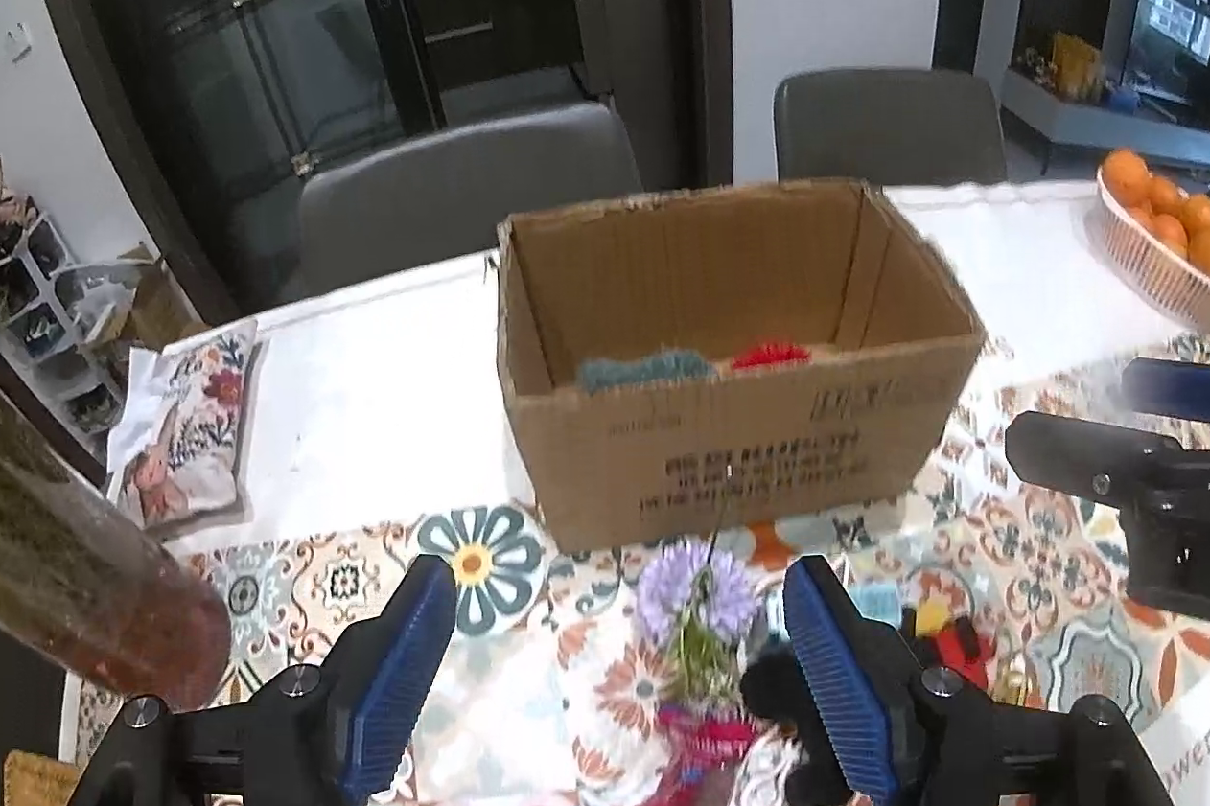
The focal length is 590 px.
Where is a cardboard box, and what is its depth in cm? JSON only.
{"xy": [820, 265], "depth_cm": 37.8}
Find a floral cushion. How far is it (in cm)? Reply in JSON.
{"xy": [175, 478], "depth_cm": 37.3}
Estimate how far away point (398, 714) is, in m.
0.082
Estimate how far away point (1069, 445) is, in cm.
10.8
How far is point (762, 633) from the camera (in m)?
0.279
